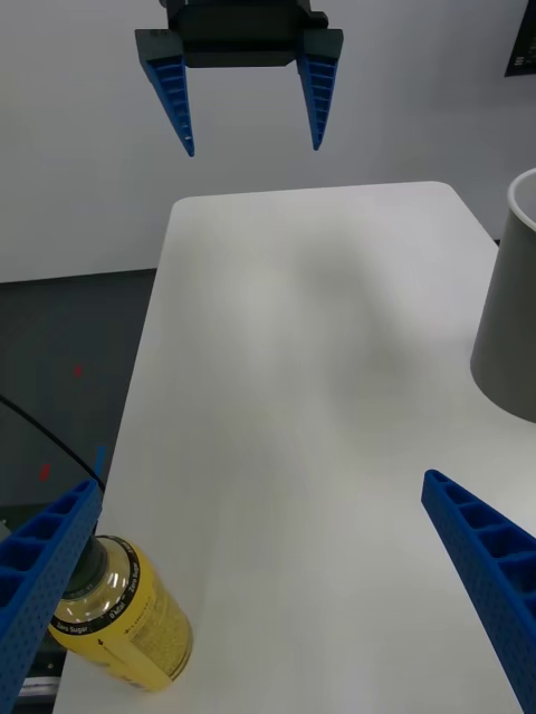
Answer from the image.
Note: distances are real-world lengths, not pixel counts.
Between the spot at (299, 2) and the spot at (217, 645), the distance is 530 millimeters.
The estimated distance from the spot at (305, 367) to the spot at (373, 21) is 1411 millimeters.
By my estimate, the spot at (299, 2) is 347 millimeters from the camera.
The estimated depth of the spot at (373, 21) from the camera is 1405 millimeters.
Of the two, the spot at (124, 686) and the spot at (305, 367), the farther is the spot at (305, 367).
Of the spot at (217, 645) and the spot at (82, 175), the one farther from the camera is the spot at (82, 175).
